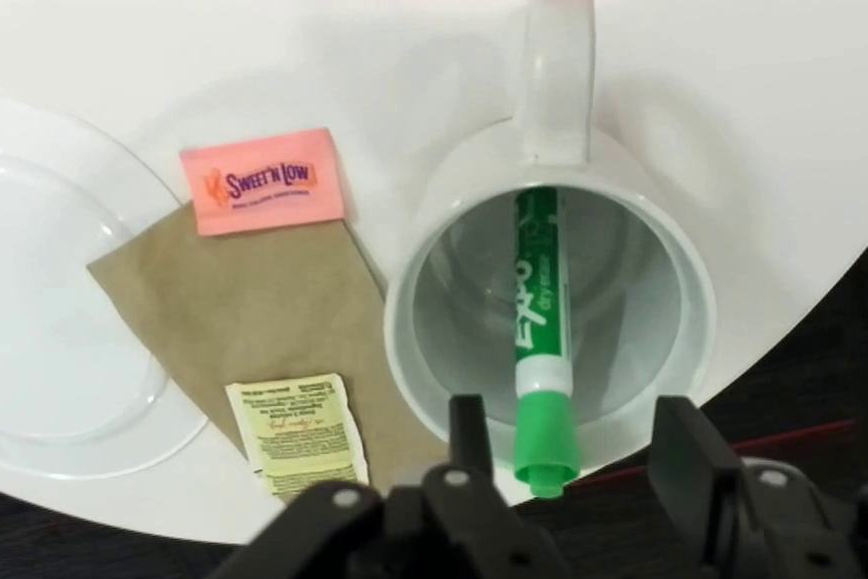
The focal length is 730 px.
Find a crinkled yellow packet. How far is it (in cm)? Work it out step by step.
Location: (297, 431)
Opposite edges: (245, 446), (355, 420)
Apparent size = √((355 - 245)² + (446 - 420)²) = 113 px
Actual size ≈ 5.6 cm
Distance from the camera = focal length × actual size / apparent size = 730 × 5.6 / 113 = 36.2 cm
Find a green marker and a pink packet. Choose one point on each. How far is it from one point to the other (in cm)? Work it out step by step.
Green marker: at (544, 341), depth ≈ 21.9 cm
Pink packet: at (262, 181), depth ≈ 29.2 cm
Offset across the image ≈ 12.0 cm
Depth offset = 29.2 - 21.9 = 7.3 cm
Distance = √(offset across the image² + depth offset²) = √(12.0² + 7.3²) = 14.0 cm
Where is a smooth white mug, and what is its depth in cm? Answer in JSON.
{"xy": [629, 301], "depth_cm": 26.1}
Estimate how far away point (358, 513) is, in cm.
11.4
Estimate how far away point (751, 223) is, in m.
0.292
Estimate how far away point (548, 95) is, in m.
0.180
